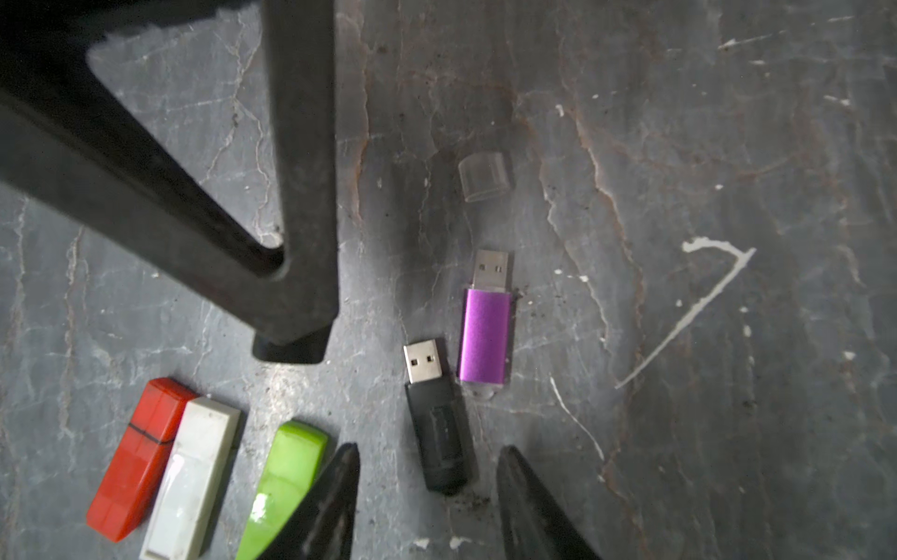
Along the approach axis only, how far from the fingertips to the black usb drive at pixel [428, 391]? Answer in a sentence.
Projected onto the approach axis, the distance from the fingertips to the black usb drive at pixel [428, 391] comes to 2.2 centimeters.
